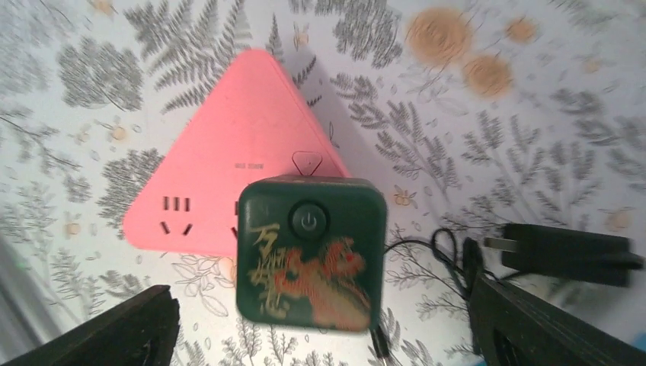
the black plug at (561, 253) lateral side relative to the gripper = right
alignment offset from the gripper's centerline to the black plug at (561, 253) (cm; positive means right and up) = [12, -3]
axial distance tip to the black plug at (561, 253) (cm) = 7
